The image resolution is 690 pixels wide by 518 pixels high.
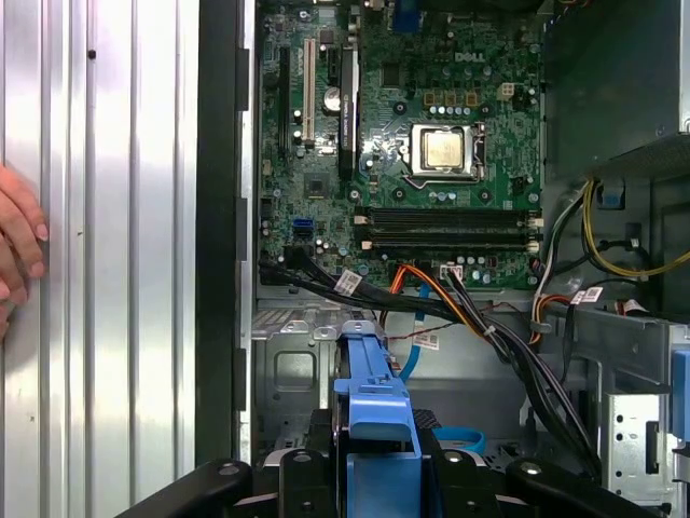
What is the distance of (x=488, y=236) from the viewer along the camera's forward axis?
14.52 inches

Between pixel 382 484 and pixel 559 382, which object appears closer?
pixel 382 484

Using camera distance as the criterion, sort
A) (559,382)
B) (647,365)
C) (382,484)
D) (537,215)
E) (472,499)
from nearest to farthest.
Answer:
(472,499) < (382,484) < (647,365) < (559,382) < (537,215)

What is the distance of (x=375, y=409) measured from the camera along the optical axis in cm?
12.5

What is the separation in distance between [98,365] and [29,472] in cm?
11.3

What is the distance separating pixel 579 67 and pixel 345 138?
0.198 m

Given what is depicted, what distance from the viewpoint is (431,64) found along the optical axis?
1.222ft

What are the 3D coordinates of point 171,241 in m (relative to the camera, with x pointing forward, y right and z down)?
(0.385, -0.155, -0.022)

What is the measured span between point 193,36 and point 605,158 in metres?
0.360

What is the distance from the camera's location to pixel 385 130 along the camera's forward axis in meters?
0.371

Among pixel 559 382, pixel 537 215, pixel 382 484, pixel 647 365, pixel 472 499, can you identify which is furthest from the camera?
pixel 537 215

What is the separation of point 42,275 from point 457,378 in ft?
1.275

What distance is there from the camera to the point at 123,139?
38.5 cm

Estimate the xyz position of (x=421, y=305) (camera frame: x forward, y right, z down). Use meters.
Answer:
(0.315, 0.057, 0.030)

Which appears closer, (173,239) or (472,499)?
(472,499)

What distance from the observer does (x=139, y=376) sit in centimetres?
38.3

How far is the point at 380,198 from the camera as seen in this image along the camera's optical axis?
371 mm

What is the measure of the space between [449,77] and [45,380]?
450mm

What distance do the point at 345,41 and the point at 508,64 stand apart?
14.5cm

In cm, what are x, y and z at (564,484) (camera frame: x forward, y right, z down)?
(10.2, 5.3, 5.3)

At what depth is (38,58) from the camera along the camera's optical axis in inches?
15.09

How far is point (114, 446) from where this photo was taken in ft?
1.255

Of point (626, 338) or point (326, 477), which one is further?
point (626, 338)
